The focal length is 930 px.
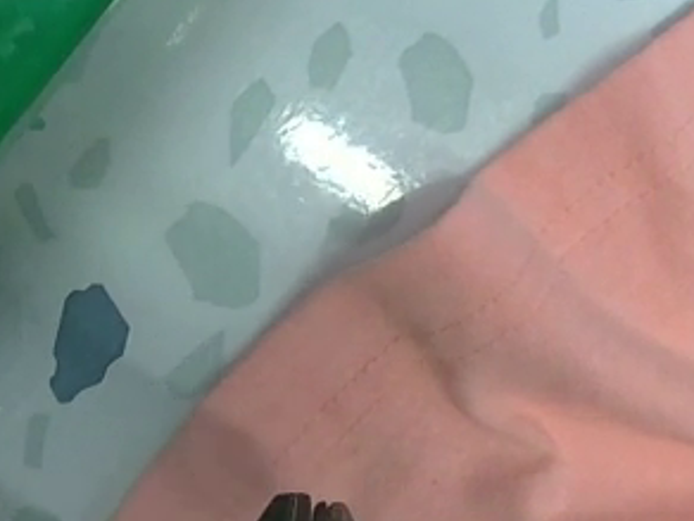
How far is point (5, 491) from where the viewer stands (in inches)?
6.50

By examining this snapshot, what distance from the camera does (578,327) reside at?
0.178 meters

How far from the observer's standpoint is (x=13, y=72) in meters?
0.101

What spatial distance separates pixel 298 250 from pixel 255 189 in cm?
1.3

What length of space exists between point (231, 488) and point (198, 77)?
2.95 inches

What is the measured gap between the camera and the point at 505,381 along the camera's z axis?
0.583 feet

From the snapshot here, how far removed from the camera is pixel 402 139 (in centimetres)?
17.2

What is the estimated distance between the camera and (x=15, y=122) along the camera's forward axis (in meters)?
0.103

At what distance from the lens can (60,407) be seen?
0.166m

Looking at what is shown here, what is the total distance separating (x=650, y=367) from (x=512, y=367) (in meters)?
0.029

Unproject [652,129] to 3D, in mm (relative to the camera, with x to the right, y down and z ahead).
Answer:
(58, -25, 180)

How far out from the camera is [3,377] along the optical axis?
16.3 centimetres

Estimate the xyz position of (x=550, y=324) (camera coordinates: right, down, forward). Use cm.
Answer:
(3.9, 1.2, 17.7)

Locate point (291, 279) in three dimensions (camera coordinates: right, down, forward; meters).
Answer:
(-0.010, 0.004, 0.171)

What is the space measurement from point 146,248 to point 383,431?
5.6 centimetres

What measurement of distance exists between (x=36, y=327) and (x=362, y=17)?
3.10 inches

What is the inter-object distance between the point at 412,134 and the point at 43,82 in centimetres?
8.2

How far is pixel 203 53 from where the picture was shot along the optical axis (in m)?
0.164
